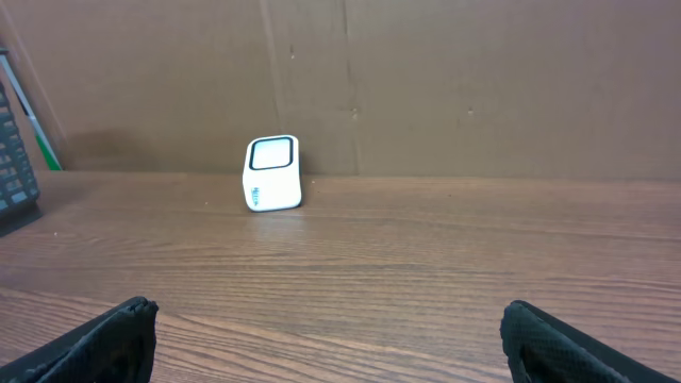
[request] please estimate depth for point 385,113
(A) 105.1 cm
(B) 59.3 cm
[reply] (B)
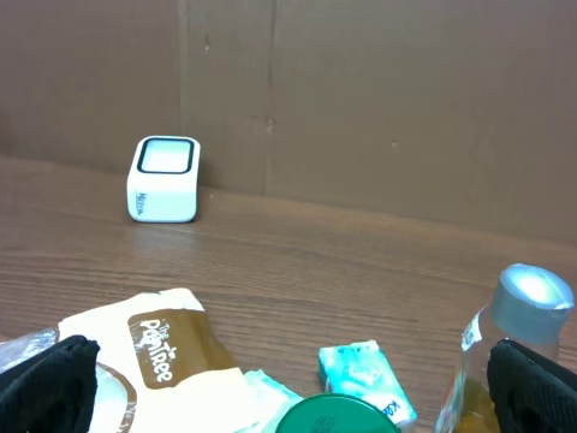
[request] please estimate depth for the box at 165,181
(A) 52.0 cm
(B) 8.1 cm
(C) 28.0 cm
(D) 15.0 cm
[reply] (A)
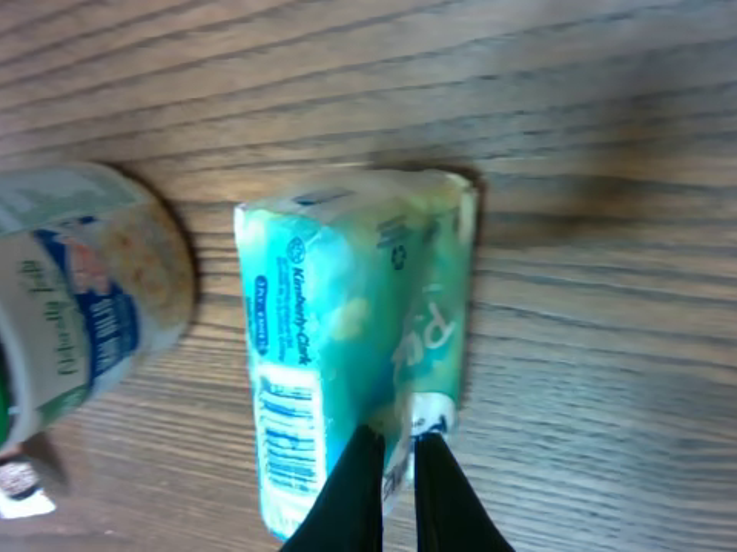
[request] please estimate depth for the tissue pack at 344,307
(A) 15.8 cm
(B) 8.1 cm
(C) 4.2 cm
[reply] (B)
